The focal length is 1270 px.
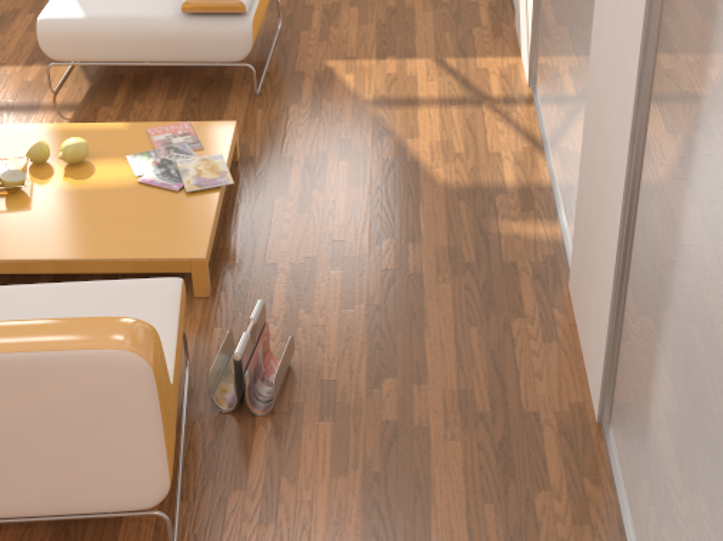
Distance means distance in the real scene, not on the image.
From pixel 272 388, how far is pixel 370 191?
1.22 m

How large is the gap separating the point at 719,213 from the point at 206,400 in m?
1.80

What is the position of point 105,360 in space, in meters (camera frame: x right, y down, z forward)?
(-0.56, 0.20, 2.76)

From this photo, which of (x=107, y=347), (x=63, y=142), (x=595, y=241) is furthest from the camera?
(x=63, y=142)

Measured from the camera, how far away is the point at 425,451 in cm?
344

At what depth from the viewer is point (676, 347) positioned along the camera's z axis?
2630 mm

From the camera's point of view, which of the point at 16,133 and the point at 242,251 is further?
the point at 16,133

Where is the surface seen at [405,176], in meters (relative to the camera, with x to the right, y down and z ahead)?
(0.16, -0.35, 4.79)

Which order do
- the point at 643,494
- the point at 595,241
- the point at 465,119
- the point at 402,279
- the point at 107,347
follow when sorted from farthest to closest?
1. the point at 465,119
2. the point at 402,279
3. the point at 595,241
4. the point at 643,494
5. the point at 107,347

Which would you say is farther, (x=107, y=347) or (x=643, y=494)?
(x=643, y=494)

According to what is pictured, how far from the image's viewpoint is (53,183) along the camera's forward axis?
14.7ft

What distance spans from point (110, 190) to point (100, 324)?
167 centimetres

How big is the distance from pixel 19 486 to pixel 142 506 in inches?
11.5

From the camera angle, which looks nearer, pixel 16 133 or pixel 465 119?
pixel 16 133

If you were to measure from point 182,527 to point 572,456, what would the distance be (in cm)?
106

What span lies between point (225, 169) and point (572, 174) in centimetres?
121

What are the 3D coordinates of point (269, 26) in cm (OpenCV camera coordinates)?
(-44, -116, 609)

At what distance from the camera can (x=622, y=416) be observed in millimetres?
3248

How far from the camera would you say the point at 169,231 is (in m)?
4.17

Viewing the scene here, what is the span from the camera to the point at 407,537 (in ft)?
10.4

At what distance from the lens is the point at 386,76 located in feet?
18.2

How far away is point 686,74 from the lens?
101 inches

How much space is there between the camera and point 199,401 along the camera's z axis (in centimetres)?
365
